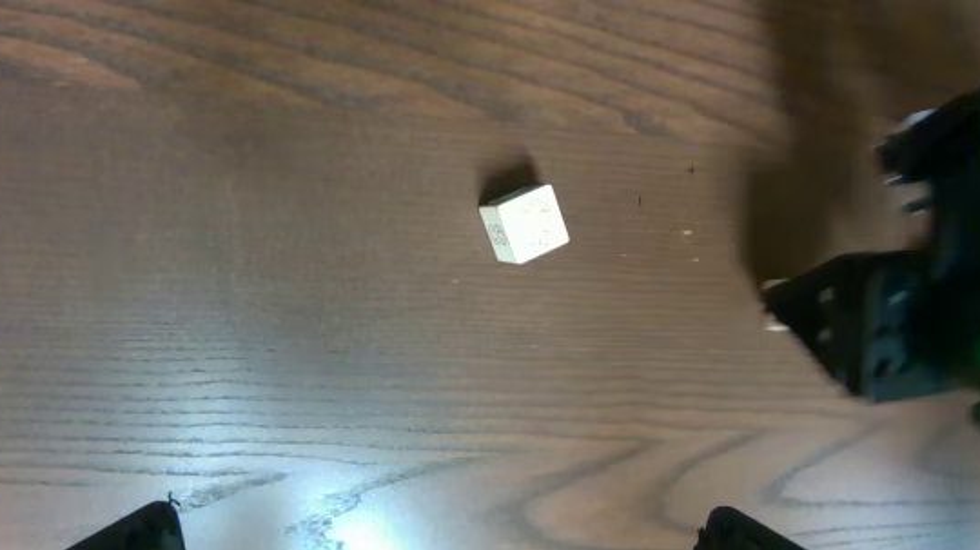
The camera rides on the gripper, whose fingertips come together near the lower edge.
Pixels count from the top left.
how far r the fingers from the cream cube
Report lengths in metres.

The gap is 0.209 metres.

